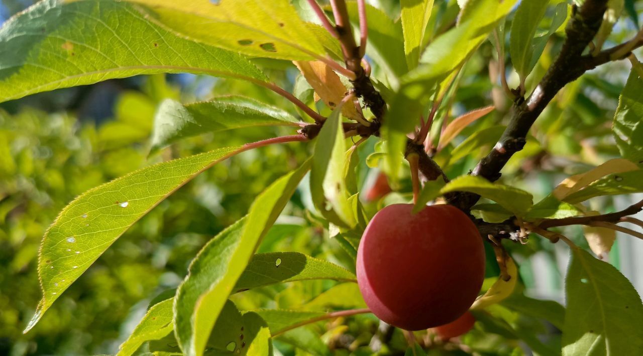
[request] depth from camera for the ripe red fruit seen at (420, 265)
I need it in cm. Answer in JSON.
[reply] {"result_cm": 16.9}
[request] How far is the yellowing leaf seen at (592, 176) from me, looking through this camera? I need it in cm. Answer in JSON.
[reply] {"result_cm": 18.3}
[request] Tell me how far into the scene the sunlit leaf seen at (108, 220) sits, measured from the camera. I need it in cm. Answer in JSON.
[reply] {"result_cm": 19.2}
[request] In this picture, how far from the camera is point (309, 42)? I need it in cm. Answer in JSON.
[reply] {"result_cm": 16.6}
[request] does point (142, 195) sit further than 50 cm away from the lens
Answer in JSON.
[reply] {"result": false}
[request] How much distance lies between the sunlit leaf seen at (108, 220) and the yellowing leaf seen at (592, 176), point to point? I need it in cm. Answer in JSON.
[reply] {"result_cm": 13.4}
[request] For this image, is point (141, 178) less than 40 cm away from the camera? Answer in JSON.
[reply] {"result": true}
[request] Along the viewing direction, how far away is point (542, 94)? I need it in cm. Answer in JSON.
[reply] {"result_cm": 17.4}
